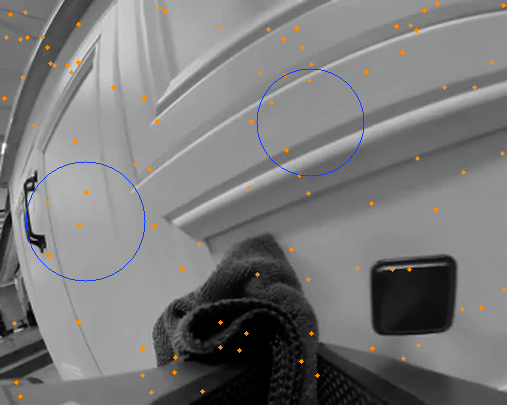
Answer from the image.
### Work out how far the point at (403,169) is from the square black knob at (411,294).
0.050 m

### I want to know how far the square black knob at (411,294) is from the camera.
0.062 m

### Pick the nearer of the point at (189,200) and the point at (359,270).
the point at (359,270)

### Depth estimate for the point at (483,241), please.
0.060 m

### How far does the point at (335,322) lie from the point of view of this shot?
0.093 m

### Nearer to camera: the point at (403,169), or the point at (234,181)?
the point at (403,169)

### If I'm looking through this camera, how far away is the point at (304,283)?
0.101 m

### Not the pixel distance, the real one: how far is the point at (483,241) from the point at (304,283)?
0.083 m

